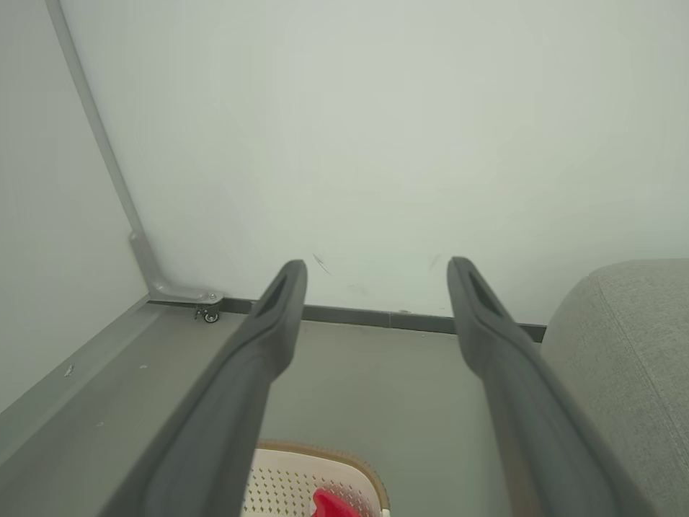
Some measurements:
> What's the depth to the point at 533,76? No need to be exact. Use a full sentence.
The distance from the camera to the point at 533,76 is 0.57 m.
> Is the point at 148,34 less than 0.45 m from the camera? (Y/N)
N
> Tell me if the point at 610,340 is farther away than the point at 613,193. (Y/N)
N
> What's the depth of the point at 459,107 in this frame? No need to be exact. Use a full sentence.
The point at 459,107 sits 0.62 m from the camera.
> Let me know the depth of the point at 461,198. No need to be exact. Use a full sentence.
Relative to the camera, the point at 461,198 sits at a depth of 0.69 m.
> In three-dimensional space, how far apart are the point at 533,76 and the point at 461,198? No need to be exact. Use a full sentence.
The Euclidean distance from the point at 533,76 to the point at 461,198 measures 0.22 m.
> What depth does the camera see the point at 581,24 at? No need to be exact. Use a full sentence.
The range from the camera to the point at 581,24 is 0.52 m.
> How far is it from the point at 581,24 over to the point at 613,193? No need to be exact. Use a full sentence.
The segment joining the point at 581,24 and the point at 613,193 has a length of 0.27 m.
